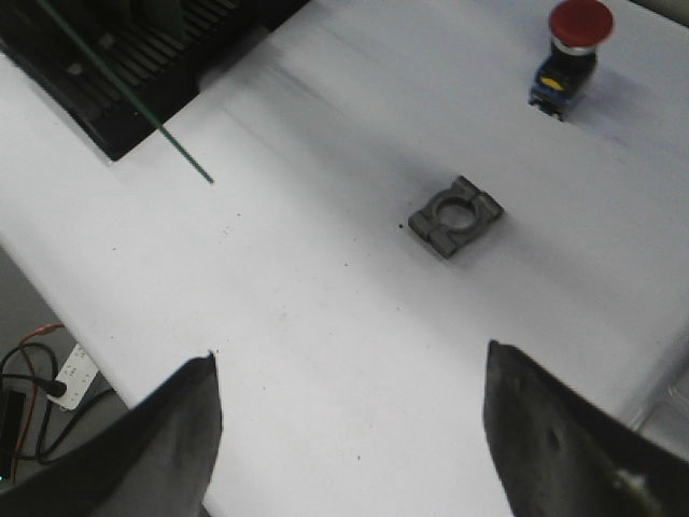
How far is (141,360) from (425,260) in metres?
0.202

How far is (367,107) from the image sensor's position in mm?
421

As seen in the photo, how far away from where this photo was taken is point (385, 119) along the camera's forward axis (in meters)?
0.414

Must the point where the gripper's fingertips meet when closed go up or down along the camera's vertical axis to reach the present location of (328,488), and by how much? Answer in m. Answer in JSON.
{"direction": "down", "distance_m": 0.108}

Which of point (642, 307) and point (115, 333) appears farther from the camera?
point (115, 333)

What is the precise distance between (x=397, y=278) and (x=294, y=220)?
0.088 m

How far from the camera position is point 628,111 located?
388 mm

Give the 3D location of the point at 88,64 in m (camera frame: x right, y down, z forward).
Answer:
(-0.206, -0.149, 0.437)

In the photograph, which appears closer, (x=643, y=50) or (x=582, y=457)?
(x=582, y=457)

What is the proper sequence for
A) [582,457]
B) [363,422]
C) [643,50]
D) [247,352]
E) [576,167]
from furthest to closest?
[643,50], [576,167], [247,352], [363,422], [582,457]

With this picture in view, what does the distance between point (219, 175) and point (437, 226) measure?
0.174 meters

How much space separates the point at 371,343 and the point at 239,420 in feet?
0.313

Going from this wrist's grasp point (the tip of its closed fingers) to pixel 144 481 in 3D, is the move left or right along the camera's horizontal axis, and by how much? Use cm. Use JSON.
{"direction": "left", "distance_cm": 3.2}

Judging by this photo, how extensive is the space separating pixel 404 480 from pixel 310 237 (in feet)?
0.554

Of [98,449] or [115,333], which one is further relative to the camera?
[115,333]

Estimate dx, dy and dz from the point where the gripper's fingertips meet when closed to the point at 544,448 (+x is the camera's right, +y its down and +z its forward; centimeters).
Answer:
(3.0, 0.1, -3.0)

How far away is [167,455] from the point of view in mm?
86

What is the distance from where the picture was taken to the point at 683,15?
16.14 inches

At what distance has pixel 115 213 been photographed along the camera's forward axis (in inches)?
16.12

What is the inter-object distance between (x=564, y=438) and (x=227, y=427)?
28.5cm

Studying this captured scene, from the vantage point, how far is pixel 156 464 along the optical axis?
83 mm

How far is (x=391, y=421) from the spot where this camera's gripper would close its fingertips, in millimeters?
218

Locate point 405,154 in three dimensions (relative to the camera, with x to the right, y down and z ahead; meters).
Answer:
(0.048, -0.069, 0.398)

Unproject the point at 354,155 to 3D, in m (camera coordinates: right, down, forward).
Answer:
(0.010, -0.069, 0.403)

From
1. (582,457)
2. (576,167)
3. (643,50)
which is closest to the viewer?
(582,457)

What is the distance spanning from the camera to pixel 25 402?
1117 mm

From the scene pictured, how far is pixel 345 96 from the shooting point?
16.88 inches
